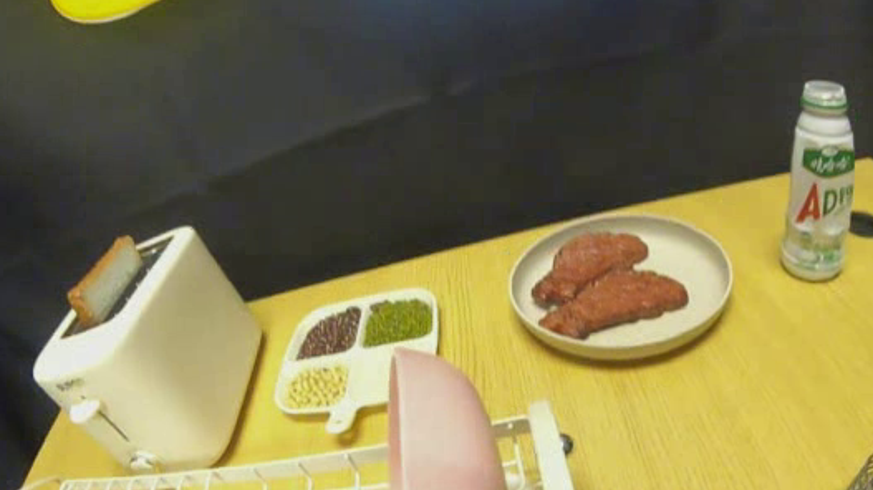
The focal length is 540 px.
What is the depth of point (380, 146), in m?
0.613
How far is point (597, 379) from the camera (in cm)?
40.9
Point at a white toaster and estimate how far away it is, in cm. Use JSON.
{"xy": [144, 374], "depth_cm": 36.0}
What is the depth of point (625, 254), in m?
0.517
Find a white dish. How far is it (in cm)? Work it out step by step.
Location: (689, 255)
Endpoints: (509, 287), (731, 287)
Apparent span = 731 - 509 = 222 px
Actual span ≈ 20.7 cm
Distance = focal length · actual span / apparent span = 540 · 20.7 / 222 = 50.4 cm
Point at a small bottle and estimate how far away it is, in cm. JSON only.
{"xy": [822, 159], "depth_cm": 35.0}
